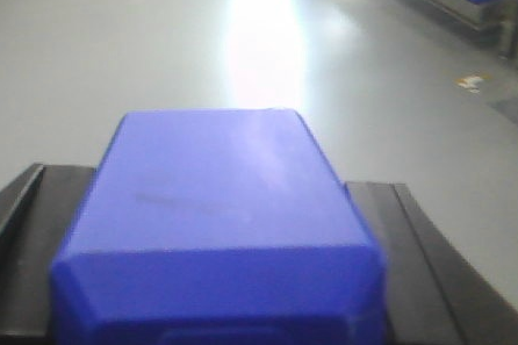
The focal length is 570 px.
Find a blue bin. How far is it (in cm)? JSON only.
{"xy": [217, 252], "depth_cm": 7.5}
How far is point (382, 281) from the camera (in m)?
0.075
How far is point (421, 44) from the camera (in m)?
2.416
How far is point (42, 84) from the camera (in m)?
2.357
